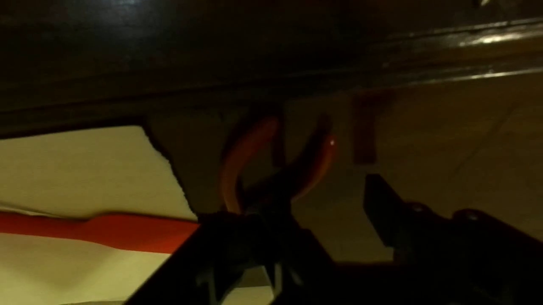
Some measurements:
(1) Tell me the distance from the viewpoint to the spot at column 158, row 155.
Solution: Around 16.1 cm
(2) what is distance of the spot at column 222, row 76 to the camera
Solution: Around 12.8 cm
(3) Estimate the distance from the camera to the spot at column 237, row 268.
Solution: Around 11.9 cm
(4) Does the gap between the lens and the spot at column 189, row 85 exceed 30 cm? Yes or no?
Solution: No
